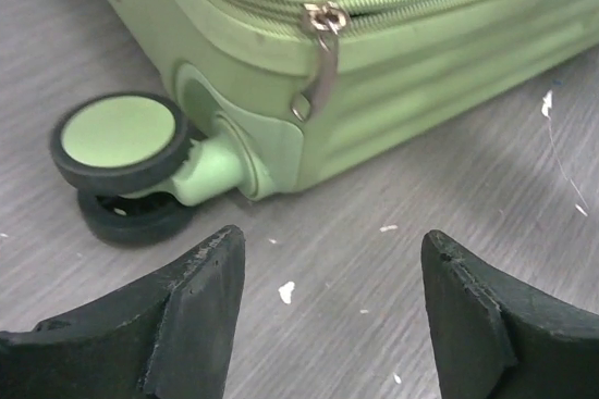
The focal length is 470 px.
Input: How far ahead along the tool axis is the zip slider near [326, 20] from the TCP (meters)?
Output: 0.046 m
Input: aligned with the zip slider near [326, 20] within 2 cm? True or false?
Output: false
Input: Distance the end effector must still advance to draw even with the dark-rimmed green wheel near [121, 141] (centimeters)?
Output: 5.5 cm
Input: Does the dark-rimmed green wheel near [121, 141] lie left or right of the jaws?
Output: left
